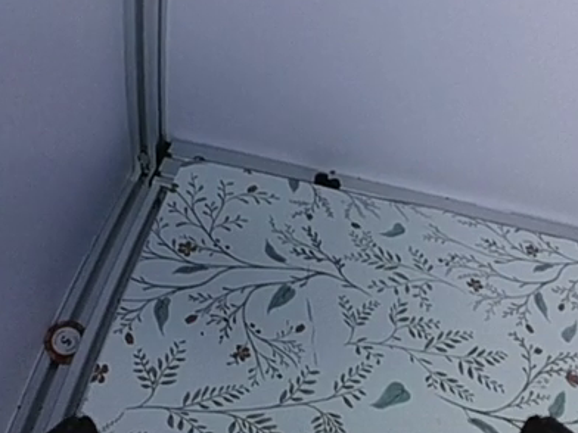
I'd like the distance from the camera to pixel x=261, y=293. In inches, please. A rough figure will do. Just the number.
16
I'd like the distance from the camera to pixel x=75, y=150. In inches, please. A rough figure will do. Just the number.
15
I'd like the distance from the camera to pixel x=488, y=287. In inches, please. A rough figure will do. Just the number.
17
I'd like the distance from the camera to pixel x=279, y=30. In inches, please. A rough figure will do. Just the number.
17
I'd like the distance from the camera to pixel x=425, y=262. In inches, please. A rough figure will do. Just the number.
18
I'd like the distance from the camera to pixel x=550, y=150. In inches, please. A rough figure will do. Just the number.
18
